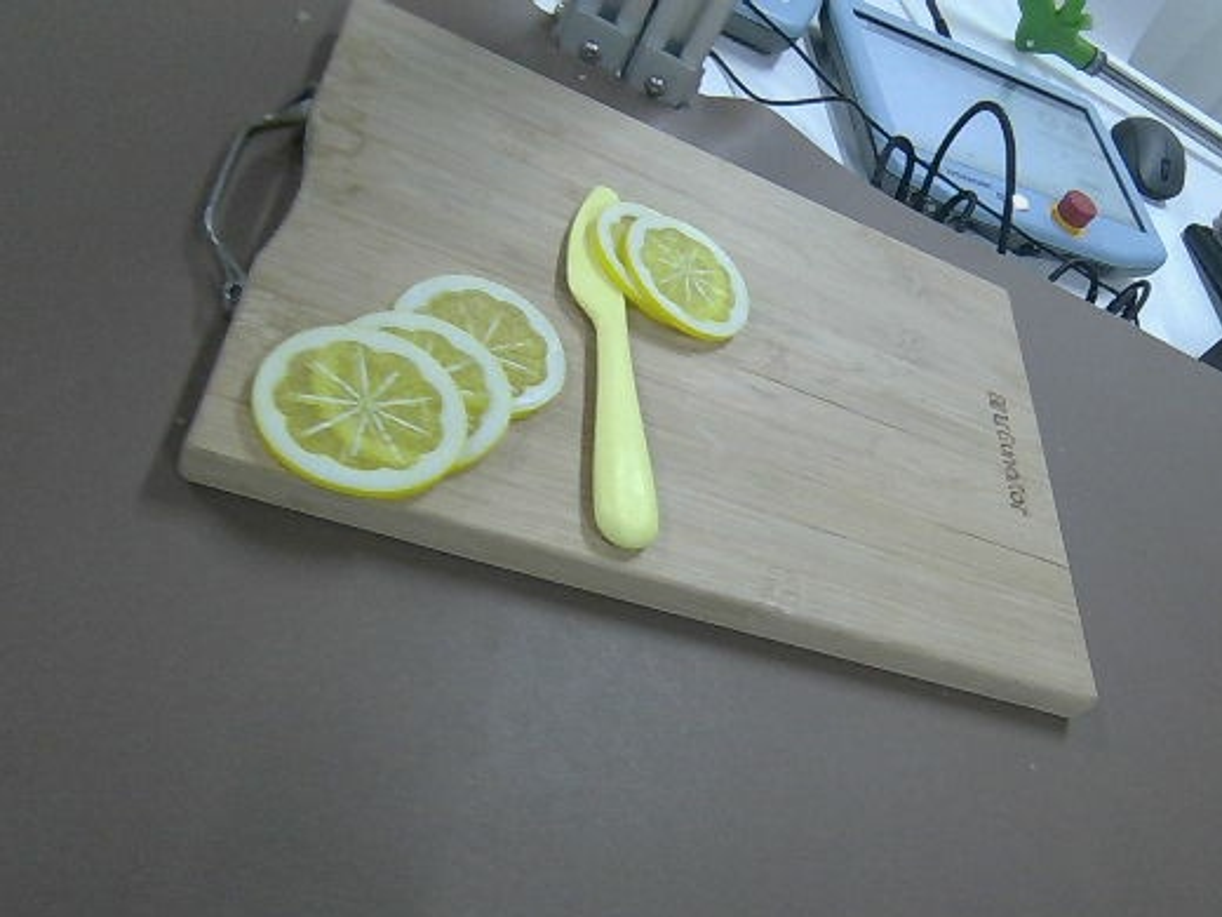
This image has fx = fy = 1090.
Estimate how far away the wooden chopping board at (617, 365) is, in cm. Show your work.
Real size: about 31.9 cm
Edges: (275, 237), (1058, 532)
Apparent size = sqrt((1058 - 275)^2 + (532 - 237)^2) = 837 px
Depth = focal length * real size / apparent size = 1090 * 31.9 / 837 = 41.5 cm
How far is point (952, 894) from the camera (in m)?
0.36
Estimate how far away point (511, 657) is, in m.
0.32
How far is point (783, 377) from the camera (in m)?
0.43
